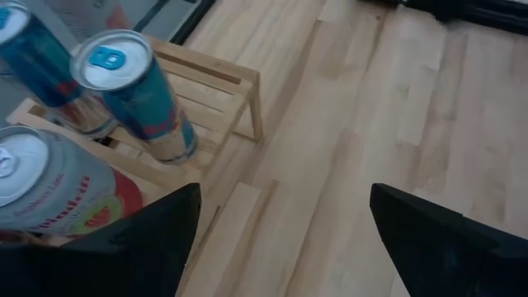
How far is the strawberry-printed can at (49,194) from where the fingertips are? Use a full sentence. Distance from the claw tips to the strawberry-printed can at (49,194) is estimated at 15.2 centimetres.
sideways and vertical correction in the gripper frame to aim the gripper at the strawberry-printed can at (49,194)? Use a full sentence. In the tool frame, pointing the fingers straight at the strawberry-printed can at (49,194) calls for a shift of 14.3 centimetres to the left and 2.5 centimetres down.
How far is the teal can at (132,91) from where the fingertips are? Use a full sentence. Distance from the claw tips to the teal can at (132,91) is estimated at 13.6 centimetres.
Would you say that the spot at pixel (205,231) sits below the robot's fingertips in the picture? Yes.
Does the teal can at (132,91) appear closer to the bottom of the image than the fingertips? No.
